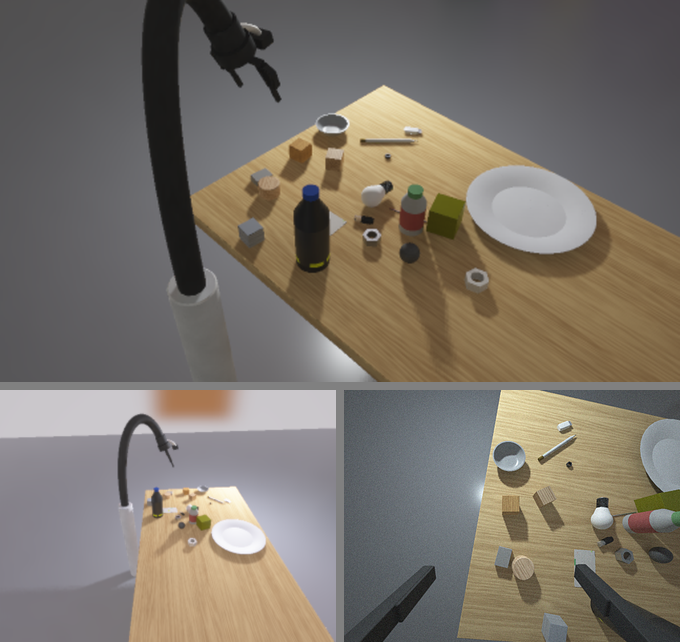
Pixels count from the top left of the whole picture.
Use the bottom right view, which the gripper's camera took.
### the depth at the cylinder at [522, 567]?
27 cm

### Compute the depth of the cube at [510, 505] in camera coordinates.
28 cm

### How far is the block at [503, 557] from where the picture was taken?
28 cm

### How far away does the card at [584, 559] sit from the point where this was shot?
31 cm

